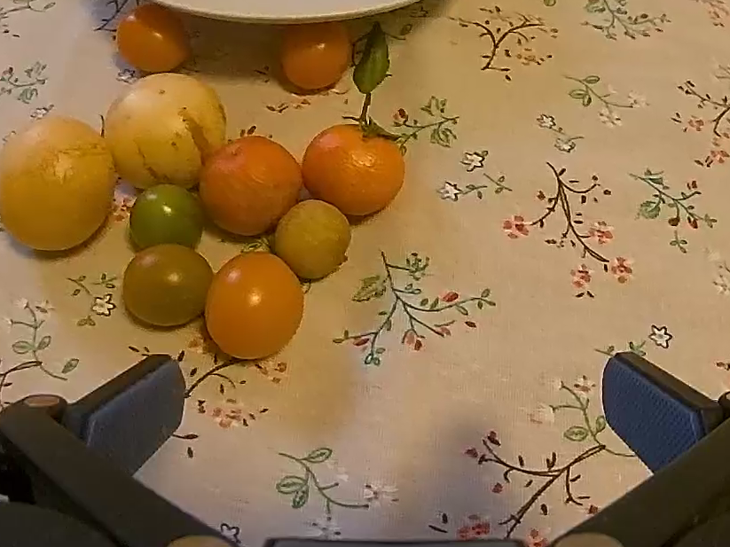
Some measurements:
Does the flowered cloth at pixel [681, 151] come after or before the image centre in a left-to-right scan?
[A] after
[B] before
[A]
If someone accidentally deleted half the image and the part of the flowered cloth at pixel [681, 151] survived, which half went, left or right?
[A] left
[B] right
[A]
